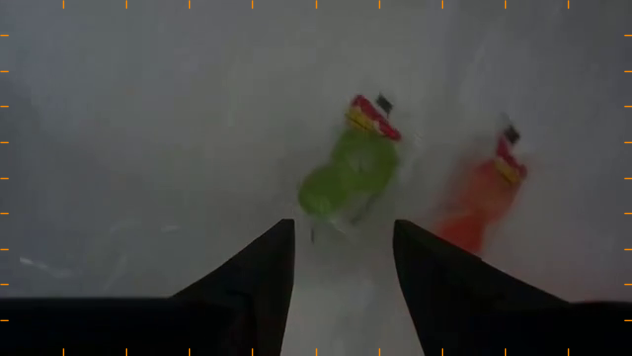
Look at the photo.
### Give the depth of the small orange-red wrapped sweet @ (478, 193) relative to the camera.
13.0 centimetres.

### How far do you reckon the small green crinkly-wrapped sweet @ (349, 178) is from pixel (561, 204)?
9.1 centimetres.

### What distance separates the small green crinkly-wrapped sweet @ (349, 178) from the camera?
12.9 centimetres.

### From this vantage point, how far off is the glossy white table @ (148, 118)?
13.4 centimetres.

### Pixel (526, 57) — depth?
13.5 centimetres.

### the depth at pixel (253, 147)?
13.4 centimetres.

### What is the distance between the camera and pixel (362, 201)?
13.2 centimetres.

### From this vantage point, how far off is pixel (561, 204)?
13.4 centimetres.

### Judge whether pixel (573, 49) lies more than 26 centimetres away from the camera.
No.

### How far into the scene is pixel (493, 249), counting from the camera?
13.4 centimetres.

